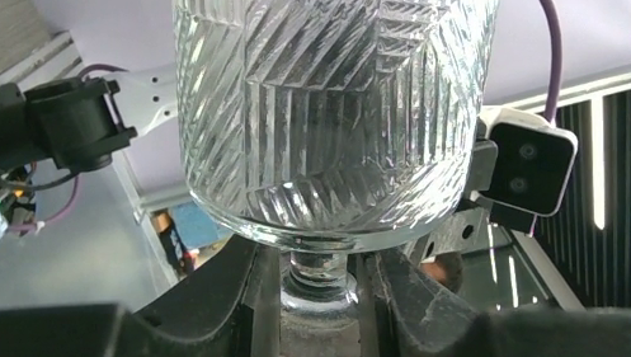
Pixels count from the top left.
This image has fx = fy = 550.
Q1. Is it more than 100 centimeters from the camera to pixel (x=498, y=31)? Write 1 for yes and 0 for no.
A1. 0

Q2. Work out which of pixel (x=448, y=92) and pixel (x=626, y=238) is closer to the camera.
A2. pixel (x=448, y=92)

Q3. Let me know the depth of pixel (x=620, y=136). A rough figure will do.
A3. 328 centimeters

